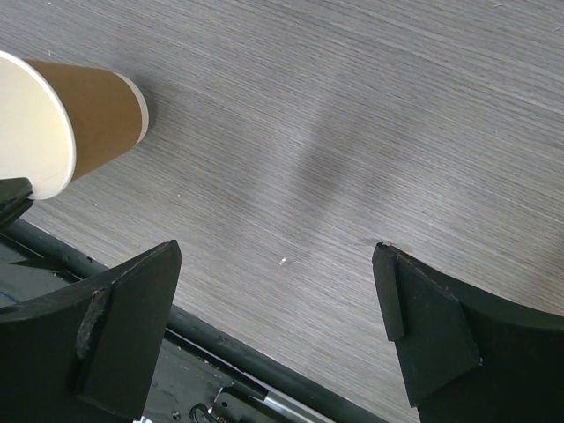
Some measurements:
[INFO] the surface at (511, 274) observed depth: 0.26 meters
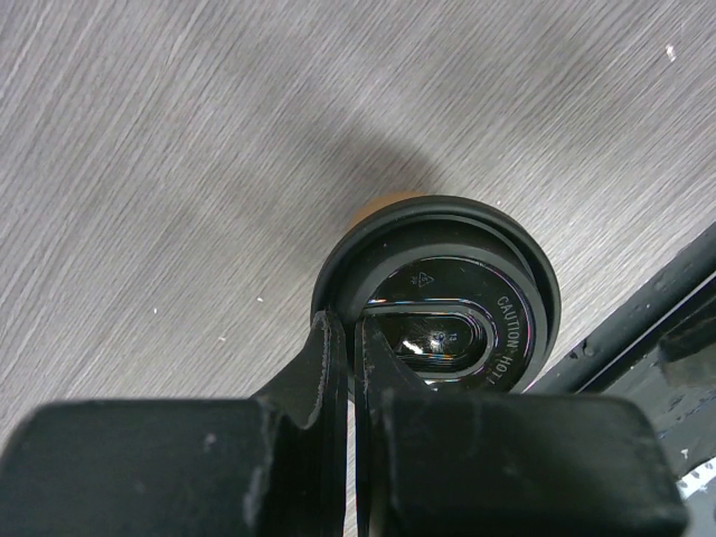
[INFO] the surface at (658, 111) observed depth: 0.23 meters
